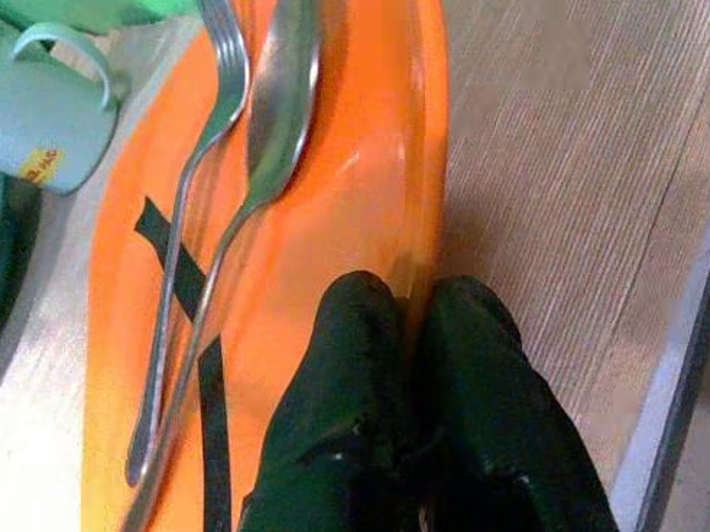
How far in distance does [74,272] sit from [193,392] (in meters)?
0.20

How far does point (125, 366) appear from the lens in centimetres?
21.8

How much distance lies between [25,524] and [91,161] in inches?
8.08

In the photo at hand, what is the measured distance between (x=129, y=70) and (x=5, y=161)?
4.07 inches

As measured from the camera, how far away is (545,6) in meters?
0.17

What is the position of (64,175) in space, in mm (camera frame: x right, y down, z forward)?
(-176, -55, 351)

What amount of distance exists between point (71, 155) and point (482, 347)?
1.130 ft

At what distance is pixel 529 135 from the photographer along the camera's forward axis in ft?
0.52

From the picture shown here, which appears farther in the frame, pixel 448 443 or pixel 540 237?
pixel 540 237

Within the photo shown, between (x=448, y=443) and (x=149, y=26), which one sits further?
(x=149, y=26)

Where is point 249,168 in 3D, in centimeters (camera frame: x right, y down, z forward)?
(-2.9, -2.7, 16.2)

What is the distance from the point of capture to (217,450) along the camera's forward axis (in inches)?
5.63

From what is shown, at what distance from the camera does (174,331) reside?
7.22 inches

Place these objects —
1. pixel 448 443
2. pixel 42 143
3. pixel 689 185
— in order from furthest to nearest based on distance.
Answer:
pixel 42 143
pixel 689 185
pixel 448 443

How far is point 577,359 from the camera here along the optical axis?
0.13m

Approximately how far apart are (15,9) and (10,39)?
0.317 feet

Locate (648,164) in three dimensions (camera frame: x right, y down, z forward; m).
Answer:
(0.069, -0.024, 0.134)

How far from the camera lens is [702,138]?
131 millimetres

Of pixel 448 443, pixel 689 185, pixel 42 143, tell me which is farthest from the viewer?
pixel 42 143

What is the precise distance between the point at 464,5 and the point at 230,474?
0.520 ft

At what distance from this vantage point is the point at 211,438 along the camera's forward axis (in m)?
0.15

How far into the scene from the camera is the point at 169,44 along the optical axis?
356 mm

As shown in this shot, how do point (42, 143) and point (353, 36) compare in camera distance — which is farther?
point (42, 143)
